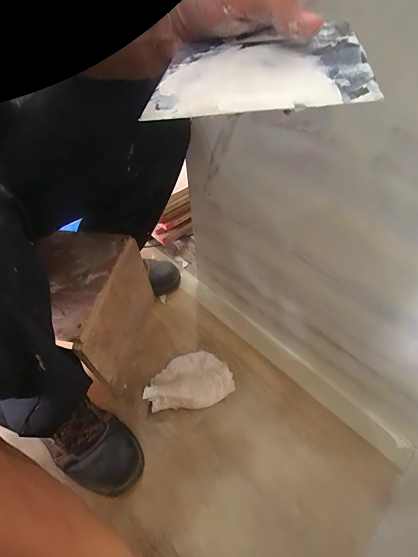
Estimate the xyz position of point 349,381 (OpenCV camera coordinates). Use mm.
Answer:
(256, 189, 554)

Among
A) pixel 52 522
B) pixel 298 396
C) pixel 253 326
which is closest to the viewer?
pixel 52 522

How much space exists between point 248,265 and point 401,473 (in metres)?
0.422

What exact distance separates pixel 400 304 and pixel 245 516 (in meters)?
0.386

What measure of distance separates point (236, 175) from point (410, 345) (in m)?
0.346

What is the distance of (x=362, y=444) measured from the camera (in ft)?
1.722

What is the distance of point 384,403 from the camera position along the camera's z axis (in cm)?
51.3

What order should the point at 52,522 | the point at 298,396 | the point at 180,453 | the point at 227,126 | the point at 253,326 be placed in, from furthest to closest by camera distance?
the point at 253,326, the point at 298,396, the point at 180,453, the point at 227,126, the point at 52,522

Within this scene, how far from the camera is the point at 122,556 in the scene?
0.333 m

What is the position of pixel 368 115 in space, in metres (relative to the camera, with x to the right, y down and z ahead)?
(0.154, -0.157, 0.292)

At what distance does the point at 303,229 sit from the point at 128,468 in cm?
45.2

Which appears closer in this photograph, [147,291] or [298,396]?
[298,396]

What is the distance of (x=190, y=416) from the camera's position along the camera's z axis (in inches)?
21.96

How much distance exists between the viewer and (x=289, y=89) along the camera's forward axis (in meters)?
0.182

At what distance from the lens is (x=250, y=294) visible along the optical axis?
635mm

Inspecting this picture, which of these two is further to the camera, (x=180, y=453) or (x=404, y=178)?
(x=180, y=453)

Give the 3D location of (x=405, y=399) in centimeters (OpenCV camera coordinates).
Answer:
(30.6, 18.9, 47.3)

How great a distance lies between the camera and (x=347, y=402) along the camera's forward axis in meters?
0.568

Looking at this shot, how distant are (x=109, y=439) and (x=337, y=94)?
53.9 centimetres

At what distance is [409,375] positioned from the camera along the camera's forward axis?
438 millimetres

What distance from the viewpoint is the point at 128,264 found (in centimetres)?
57.9

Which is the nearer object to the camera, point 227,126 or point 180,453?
point 227,126

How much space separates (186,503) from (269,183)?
506 millimetres
